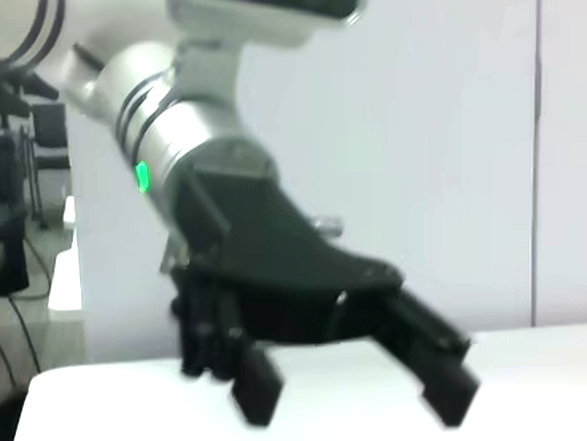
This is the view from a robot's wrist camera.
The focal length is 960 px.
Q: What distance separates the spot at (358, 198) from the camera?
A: 84.5 cm
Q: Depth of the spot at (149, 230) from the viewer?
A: 82.8 cm
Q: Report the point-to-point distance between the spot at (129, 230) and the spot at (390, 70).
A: 26.0 cm
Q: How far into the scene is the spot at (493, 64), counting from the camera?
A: 83.3 cm
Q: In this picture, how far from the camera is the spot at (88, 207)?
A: 81.9 cm
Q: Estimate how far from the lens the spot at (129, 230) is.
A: 82.7 cm
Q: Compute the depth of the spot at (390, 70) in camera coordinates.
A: 82.2 cm
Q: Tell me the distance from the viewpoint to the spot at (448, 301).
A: 87.6 cm
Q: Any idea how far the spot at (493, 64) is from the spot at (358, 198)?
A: 15.8 cm
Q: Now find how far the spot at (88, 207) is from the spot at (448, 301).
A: 33.2 cm
